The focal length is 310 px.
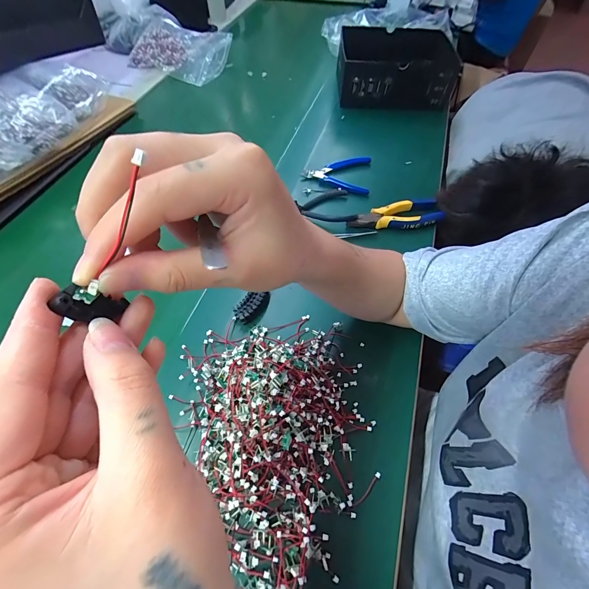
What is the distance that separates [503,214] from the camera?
1.564ft

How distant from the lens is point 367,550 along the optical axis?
28.9 cm

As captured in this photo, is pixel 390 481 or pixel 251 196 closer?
pixel 251 196

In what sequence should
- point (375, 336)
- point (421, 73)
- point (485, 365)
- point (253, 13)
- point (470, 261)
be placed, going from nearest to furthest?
1. point (470, 261)
2. point (485, 365)
3. point (375, 336)
4. point (421, 73)
5. point (253, 13)

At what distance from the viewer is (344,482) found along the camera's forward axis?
1.027ft

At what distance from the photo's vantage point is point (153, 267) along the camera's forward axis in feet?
0.414

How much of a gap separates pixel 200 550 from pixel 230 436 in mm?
213

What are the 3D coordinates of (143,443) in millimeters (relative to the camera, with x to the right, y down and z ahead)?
(-47, 46, 97)

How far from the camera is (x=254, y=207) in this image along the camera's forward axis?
13.5cm

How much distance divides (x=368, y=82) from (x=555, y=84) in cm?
41.2

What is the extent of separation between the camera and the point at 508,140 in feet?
2.133

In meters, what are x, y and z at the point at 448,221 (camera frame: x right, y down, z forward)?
(0.245, -0.117, 0.495)

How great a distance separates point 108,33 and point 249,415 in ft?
3.681

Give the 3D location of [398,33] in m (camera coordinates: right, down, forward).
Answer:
(0.238, -0.596, 0.711)

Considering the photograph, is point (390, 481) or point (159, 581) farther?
point (390, 481)

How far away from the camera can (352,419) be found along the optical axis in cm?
34.1

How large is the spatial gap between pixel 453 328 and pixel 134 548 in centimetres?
30.2

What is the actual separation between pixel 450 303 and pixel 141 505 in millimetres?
277

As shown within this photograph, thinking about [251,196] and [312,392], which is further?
[312,392]

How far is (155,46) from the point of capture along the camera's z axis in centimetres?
81.5

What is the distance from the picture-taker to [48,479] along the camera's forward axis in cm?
9.4

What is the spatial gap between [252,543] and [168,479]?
0.836 feet

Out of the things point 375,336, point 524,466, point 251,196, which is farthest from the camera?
point 375,336
